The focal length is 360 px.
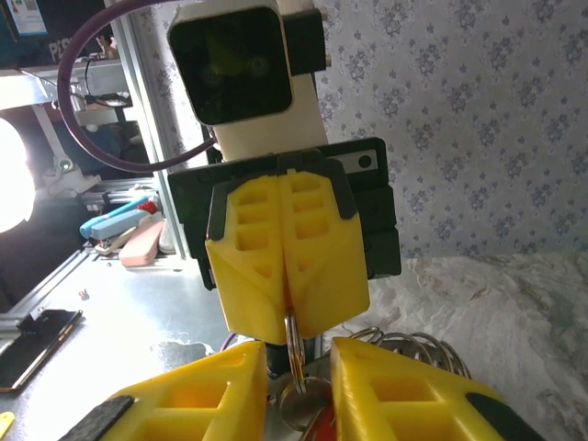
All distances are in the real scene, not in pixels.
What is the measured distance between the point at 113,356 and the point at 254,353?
1.850 feet

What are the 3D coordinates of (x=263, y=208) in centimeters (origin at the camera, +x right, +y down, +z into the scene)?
(-1.1, -0.4, 12.5)

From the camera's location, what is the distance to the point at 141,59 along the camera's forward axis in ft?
2.005

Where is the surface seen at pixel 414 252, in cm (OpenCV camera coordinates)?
(25.5, 6.7, 76.5)

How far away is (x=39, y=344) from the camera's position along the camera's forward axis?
0.570 meters

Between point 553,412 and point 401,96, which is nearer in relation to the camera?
point 553,412

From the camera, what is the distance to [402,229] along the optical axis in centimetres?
74.2

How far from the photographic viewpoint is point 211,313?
2.004 feet

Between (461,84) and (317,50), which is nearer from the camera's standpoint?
(317,50)

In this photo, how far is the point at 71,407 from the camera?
472mm

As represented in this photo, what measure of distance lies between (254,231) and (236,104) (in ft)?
0.198

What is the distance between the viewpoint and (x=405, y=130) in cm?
65.2

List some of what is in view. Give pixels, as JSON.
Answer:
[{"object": "ring", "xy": [292, 332]}, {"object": "red-headed key", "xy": [319, 428]}]

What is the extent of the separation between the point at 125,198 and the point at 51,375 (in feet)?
2.182

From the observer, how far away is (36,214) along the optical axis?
1.146m

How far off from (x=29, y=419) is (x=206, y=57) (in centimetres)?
55.4

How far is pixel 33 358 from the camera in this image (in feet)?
1.780

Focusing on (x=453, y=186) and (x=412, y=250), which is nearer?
(x=453, y=186)
